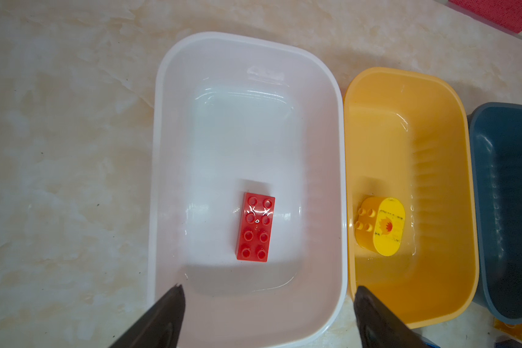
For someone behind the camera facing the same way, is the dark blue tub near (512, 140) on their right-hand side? yes
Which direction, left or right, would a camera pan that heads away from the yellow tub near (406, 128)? left
